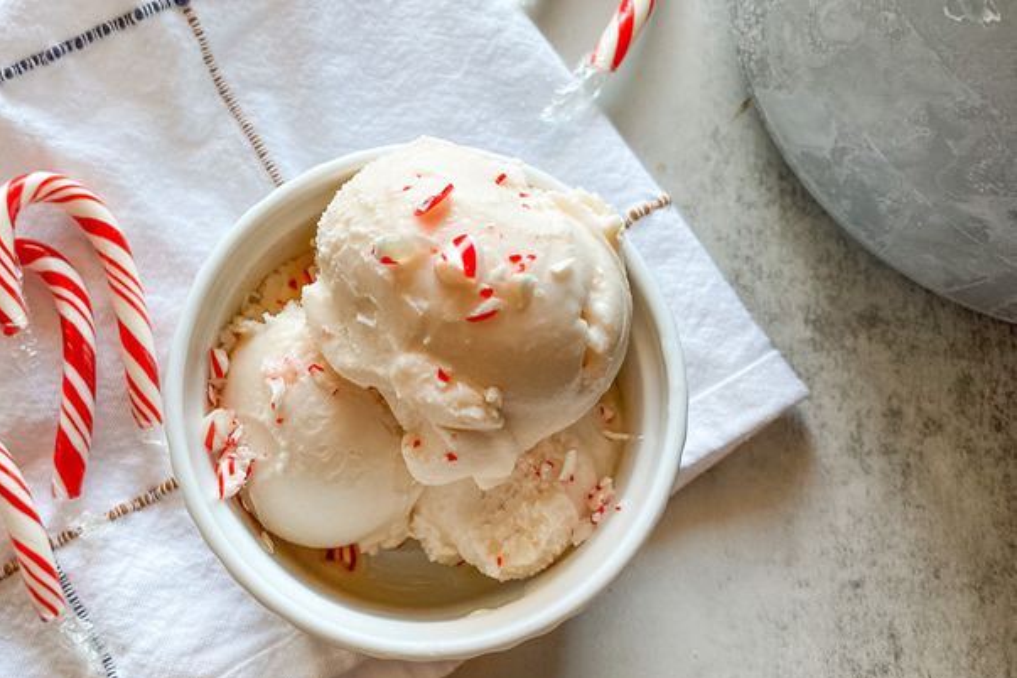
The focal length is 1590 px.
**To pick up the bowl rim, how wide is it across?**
Around 4.2 in

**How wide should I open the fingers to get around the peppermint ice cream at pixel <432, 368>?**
Around 3.7 in

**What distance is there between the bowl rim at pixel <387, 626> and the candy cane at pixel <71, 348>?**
Around 3.9 in

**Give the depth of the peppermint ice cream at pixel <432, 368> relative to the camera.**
Around 12.0 in

